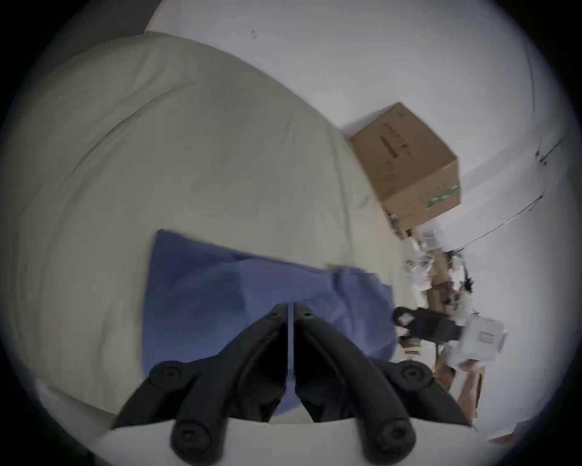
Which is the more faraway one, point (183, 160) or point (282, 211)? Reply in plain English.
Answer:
Point (282, 211) is deeper.
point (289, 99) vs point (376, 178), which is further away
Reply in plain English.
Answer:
Point (376, 178) is further away.
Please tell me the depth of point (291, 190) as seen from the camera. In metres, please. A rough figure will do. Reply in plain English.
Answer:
Roughly 0.30 meters.
